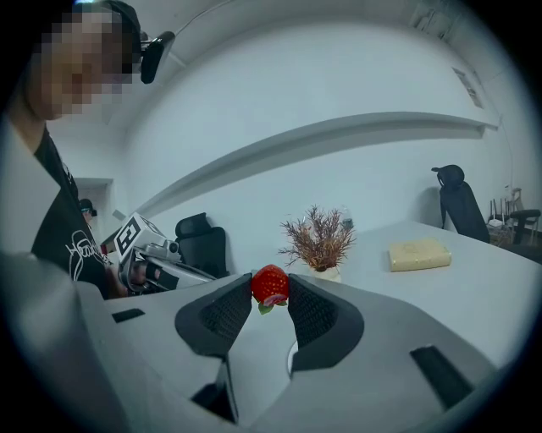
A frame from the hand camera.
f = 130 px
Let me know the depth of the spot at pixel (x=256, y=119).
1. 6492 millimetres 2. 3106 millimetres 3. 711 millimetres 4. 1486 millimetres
3.
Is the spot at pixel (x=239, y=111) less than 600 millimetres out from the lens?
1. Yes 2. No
2.
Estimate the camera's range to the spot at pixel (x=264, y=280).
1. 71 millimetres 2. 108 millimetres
2.
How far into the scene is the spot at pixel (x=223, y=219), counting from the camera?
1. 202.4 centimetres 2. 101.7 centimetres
2.
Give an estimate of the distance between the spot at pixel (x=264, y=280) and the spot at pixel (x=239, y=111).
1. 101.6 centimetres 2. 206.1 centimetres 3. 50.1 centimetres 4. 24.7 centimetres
1.
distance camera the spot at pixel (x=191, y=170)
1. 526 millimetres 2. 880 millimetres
2.
